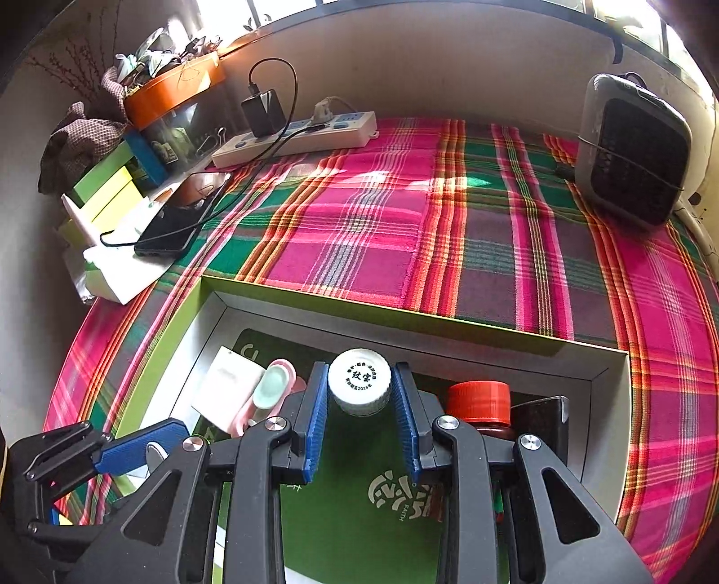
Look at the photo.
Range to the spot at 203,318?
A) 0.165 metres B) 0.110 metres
A
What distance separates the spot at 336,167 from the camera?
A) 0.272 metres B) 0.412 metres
A
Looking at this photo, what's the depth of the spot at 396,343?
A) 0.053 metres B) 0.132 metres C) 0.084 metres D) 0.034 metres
B
